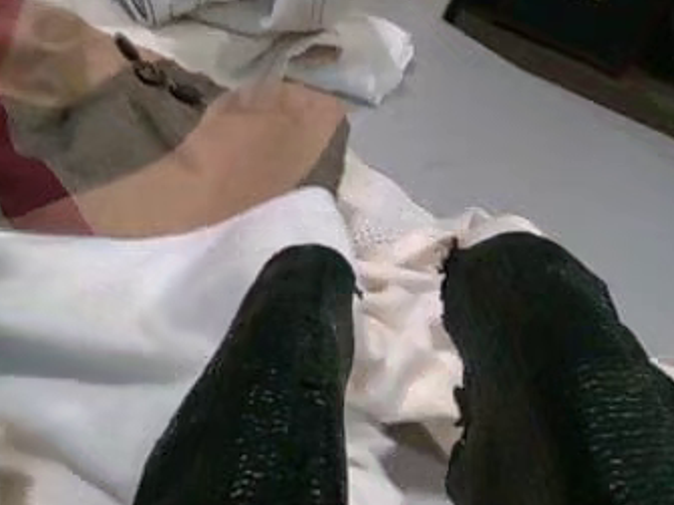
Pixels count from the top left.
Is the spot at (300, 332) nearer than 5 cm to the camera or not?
No
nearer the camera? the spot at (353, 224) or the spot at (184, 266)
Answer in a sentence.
The spot at (184, 266) is closer.
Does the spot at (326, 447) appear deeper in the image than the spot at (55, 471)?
No
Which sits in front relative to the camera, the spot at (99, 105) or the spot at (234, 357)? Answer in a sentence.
The spot at (234, 357) is closest.
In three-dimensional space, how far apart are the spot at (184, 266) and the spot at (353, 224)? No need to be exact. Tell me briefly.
Around 8 cm.
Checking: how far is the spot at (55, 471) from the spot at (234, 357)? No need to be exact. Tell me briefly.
Roughly 13 cm.
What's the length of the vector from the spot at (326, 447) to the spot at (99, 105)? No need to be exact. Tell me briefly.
approx 19 cm
